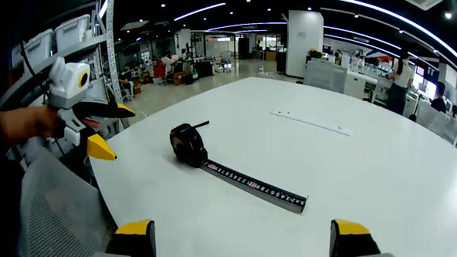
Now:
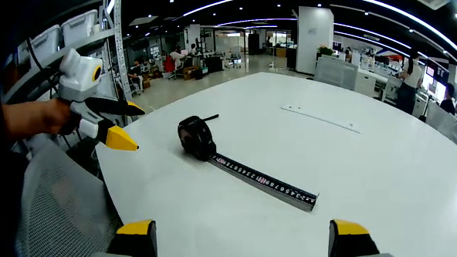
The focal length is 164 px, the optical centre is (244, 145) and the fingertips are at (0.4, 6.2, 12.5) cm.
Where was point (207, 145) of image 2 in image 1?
[198, 152]
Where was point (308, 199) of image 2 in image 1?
[297, 201]
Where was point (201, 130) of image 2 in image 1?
[193, 138]
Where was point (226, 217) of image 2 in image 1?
[219, 221]
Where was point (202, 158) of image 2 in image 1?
[194, 165]
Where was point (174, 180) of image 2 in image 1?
[168, 186]
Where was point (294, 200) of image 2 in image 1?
[285, 203]
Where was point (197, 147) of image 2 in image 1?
[189, 154]
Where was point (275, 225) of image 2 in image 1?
[267, 228]
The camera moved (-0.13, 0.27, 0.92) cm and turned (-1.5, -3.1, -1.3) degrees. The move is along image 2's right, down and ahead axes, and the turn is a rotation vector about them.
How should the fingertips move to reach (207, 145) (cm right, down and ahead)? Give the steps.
Match in image 1: (198, 152)
Lens distortion: small
Corrected for the turn = (198, 152) rotated by (1.5, 3.1, 1.3) degrees = (207, 147)
Parallax in y = 147 - 145 = 2 px, too small to triangulate
Depth: about 33.4 cm
Right of the camera: about -7.8 cm
Down from the camera: about -0.1 cm
Offset = (right, down, depth) - fingertips = (-7.8, -0.1, 33.4) - (0.4, 6.2, 12.5) = (-8.2, -6.3, 20.9) cm
Between the fingers? no
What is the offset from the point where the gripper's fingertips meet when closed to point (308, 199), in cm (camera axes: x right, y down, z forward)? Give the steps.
Match in image 1: (297, 201)
Lens distortion: small
Corrected for the turn = (297, 201) rotated by (1.5, 3.1, 1.3) degrees = (305, 199)
Parallax in x = 305 - 308 = -3 px, too small to triangulate
Depth: about 24.1 cm
Right of the camera: about 10.3 cm
Down from the camera: about 8.7 cm
Offset = (right, down, depth) - fingertips = (10.3, 8.7, 24.1) - (0.4, 6.2, 12.5) = (9.9, 2.5, 11.6) cm
Between the fingers? no
